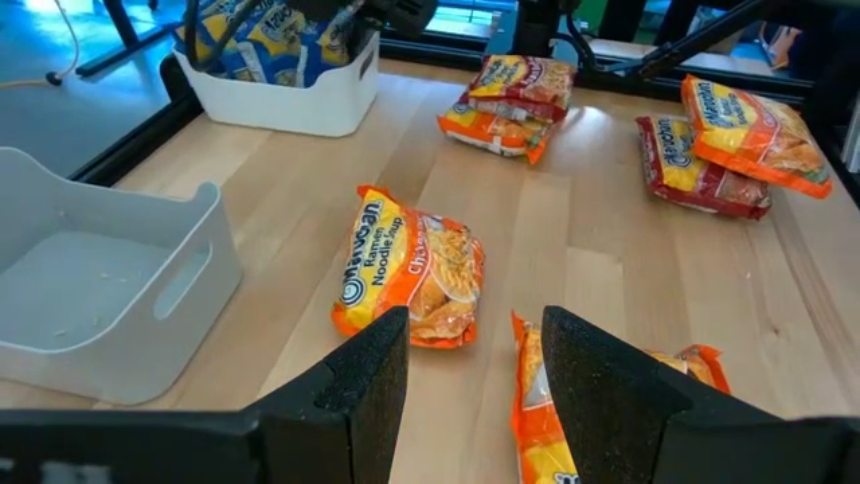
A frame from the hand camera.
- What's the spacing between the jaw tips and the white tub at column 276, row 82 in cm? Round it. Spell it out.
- forty-two centimetres
